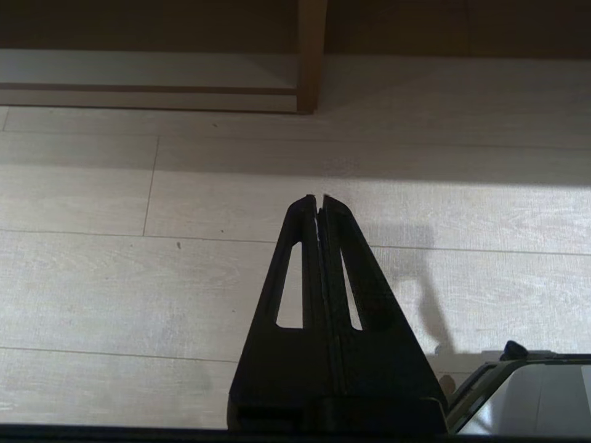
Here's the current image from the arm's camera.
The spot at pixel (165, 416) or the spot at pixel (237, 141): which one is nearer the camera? the spot at pixel (165, 416)
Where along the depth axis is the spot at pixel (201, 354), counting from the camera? ~63.0 cm
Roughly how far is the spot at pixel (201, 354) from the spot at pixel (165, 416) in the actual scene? ~10.3 cm
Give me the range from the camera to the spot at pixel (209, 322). ~64.5 cm
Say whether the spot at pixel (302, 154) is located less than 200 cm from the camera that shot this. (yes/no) yes
